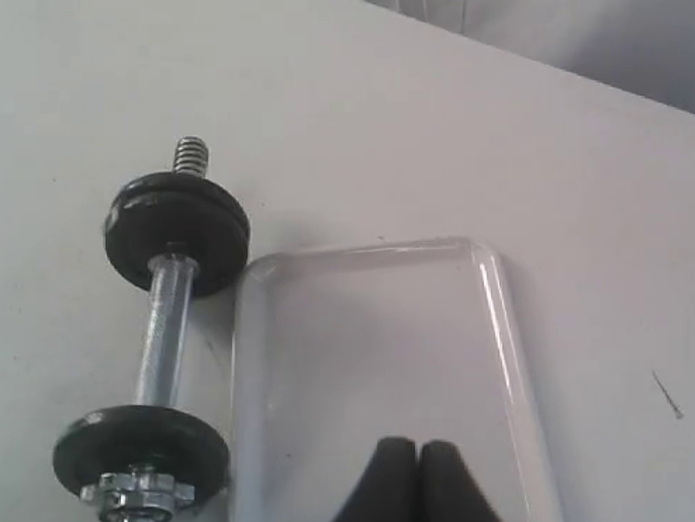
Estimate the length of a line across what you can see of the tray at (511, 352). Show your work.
True size ≈ 20.4 cm
Edges: (231, 435), (533, 401)
Size in pixels = √((533 − 231)² + (435 − 401)²) = 304 px
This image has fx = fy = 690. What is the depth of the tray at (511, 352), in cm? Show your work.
Depth = focal length × true size / size in pixels = 690 × 20.4 / 304 = 46.3 cm
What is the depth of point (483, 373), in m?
0.49
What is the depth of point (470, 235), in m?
0.56
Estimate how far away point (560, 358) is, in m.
0.49
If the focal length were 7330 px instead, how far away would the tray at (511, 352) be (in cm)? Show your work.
Depth = focal length × true size / size in pixels = 7330 × 20.4 / 304 = 491.9 cm
